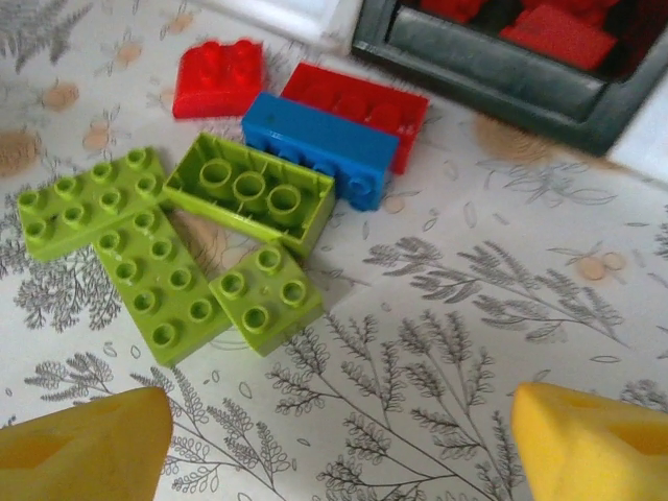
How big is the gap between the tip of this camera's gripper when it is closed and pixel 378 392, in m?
0.067

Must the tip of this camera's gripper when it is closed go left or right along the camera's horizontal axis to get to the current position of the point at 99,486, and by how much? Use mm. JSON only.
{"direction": "left", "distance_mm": 41}

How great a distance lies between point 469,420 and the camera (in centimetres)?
15.2

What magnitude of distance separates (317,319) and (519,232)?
98 mm

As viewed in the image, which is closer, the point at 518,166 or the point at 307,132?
the point at 307,132

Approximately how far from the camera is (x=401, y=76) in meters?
0.182

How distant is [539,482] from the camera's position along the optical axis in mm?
84

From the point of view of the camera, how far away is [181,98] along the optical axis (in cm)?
19.6

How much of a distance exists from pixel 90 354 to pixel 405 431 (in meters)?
0.128

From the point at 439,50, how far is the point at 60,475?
181 mm

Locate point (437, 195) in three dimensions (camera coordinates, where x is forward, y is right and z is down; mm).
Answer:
(189, 47, -25)

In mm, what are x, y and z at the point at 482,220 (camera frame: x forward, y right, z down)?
(184, 66, -13)

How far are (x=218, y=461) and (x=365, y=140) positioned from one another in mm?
133

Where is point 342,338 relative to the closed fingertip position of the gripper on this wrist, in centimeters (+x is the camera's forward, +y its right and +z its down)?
(7.1, 0.1, 0.0)

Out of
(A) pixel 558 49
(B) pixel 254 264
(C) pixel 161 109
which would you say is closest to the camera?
(B) pixel 254 264

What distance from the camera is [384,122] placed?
177 mm

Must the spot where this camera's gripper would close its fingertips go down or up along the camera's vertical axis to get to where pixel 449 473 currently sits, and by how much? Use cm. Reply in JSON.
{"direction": "down", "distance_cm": 4.4}

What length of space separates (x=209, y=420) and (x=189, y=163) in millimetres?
104

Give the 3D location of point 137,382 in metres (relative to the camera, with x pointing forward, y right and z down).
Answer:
(0.158, -0.078, 0.052)

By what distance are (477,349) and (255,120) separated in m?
0.129

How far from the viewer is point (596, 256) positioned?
17.7 cm

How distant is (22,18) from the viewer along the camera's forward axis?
0.238 m

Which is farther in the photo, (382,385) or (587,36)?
(587,36)

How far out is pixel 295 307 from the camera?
0.149 metres

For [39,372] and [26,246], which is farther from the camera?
[26,246]

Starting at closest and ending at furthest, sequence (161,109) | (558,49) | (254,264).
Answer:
(254,264) → (558,49) → (161,109)

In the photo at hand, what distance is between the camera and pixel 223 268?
0.577 feet
